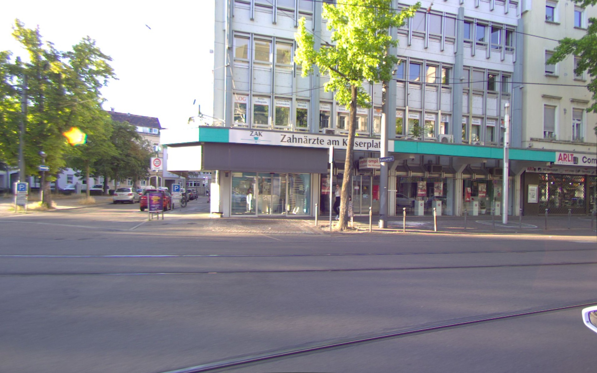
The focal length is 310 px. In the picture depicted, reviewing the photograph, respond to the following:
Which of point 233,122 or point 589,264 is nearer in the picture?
point 589,264

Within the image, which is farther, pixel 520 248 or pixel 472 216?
pixel 472 216

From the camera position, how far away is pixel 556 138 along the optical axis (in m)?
21.1

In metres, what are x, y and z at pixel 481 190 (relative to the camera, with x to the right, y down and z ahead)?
(11.93, 0.08, 20.24)

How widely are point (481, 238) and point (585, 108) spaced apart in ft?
48.9

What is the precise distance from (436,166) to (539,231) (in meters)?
7.10

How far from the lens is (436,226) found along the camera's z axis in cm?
1316

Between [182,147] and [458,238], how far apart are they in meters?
11.6

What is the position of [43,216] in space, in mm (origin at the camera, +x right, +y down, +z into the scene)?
(-11053, 1146, 13143)

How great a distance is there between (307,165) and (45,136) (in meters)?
17.3

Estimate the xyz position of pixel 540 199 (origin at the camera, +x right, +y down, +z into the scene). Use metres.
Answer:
(16.30, 0.71, 20.85)

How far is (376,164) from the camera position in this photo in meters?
16.0

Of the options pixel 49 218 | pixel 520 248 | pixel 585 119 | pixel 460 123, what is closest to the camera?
pixel 520 248

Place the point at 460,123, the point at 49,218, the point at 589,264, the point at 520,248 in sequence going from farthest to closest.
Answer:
the point at 460,123 > the point at 49,218 > the point at 520,248 > the point at 589,264

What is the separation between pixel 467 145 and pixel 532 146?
4641mm

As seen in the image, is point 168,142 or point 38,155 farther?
point 38,155

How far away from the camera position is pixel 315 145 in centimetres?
1429

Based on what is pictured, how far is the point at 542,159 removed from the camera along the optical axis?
18.5 metres

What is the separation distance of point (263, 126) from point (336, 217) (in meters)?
6.03

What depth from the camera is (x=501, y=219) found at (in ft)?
52.2

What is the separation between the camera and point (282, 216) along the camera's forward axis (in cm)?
1471

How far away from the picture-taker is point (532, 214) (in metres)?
19.0

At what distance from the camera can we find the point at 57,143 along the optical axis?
20272mm
